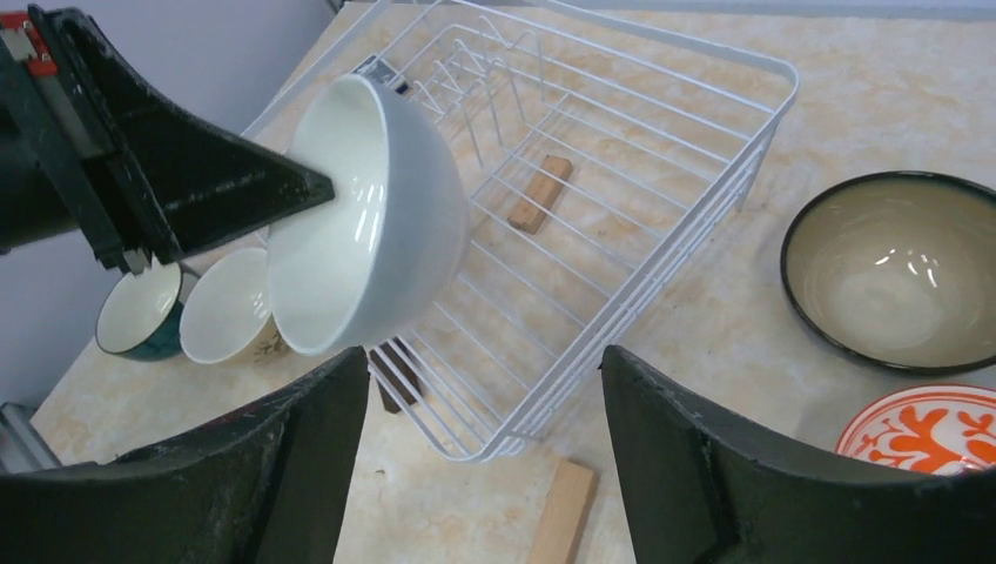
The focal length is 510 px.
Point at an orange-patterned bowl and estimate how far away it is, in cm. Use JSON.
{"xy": [924, 429], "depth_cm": 27.0}
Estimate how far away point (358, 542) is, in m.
0.388
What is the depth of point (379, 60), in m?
0.635
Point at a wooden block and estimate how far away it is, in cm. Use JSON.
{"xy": [527, 216], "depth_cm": 44.8}
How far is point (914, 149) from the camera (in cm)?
36.7
